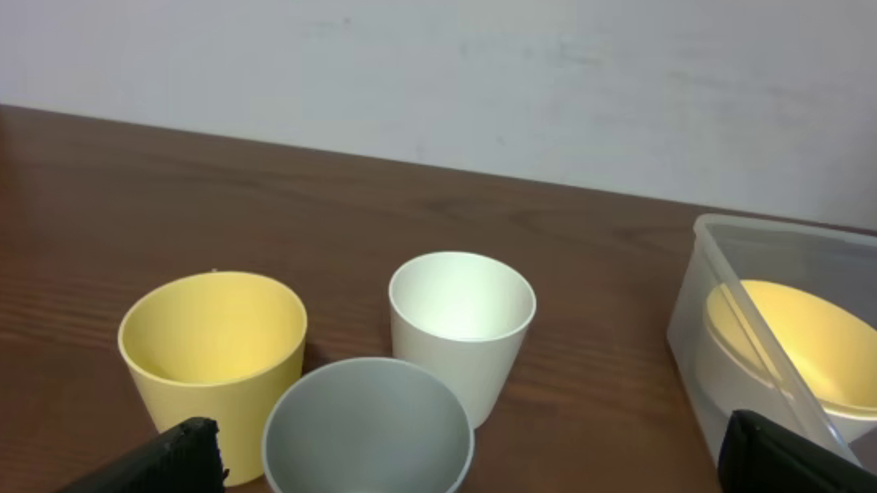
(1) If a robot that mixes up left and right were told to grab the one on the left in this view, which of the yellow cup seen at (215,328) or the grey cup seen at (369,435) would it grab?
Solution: the grey cup
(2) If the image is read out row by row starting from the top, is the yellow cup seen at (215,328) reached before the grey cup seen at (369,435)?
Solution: yes
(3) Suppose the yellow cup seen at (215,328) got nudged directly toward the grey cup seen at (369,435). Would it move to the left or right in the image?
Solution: right
